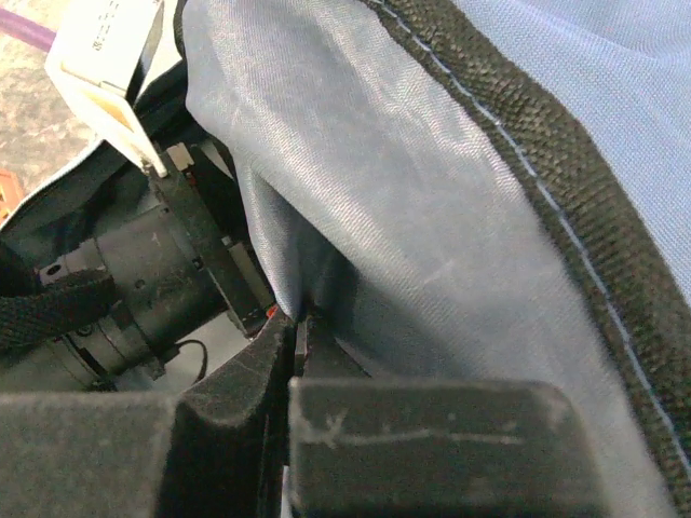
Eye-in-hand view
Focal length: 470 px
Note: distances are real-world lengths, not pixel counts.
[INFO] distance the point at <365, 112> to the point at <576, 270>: 5 centimetres
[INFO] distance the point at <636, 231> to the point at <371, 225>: 5 centimetres
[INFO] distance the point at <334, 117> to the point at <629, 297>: 7 centimetres
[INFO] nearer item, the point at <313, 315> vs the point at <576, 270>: The point at <576, 270>
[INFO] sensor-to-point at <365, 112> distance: 11 centimetres
